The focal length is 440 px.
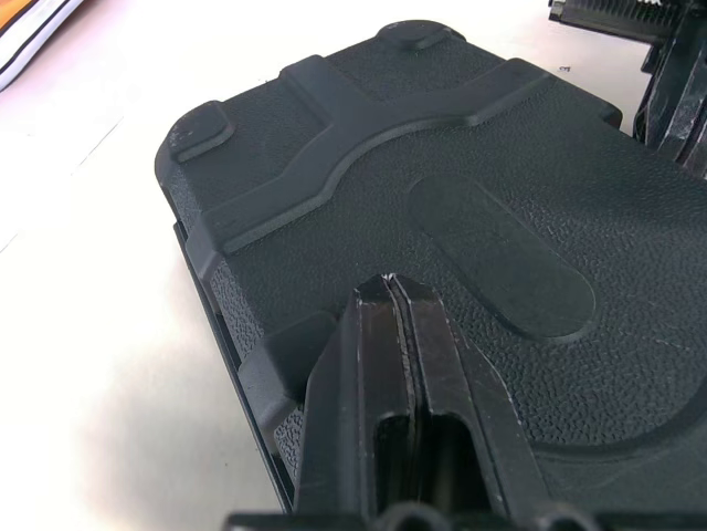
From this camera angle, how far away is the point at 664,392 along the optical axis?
0.089 meters

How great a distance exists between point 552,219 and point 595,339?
34 mm

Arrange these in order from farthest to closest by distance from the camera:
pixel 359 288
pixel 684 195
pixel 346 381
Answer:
pixel 684 195
pixel 359 288
pixel 346 381

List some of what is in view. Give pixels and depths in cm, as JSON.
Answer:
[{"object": "textured lid", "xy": [475, 166], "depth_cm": 12.7}]

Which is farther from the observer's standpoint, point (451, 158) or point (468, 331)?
point (451, 158)

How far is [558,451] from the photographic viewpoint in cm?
8.2

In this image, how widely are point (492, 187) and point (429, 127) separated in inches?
1.28

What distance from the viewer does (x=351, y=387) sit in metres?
0.060

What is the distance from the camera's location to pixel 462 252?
11.1 centimetres

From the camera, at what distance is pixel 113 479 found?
5.31 inches

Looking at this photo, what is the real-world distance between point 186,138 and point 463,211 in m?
0.098

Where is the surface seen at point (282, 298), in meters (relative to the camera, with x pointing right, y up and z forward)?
(-0.018, -0.008, 0.111)

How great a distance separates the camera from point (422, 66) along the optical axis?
164 mm

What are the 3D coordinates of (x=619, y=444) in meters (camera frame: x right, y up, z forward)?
(0.051, -0.034, 0.083)

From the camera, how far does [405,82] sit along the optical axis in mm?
159

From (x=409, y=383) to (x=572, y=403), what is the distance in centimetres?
4.7

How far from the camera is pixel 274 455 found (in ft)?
0.332

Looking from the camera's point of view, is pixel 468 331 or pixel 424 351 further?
pixel 468 331
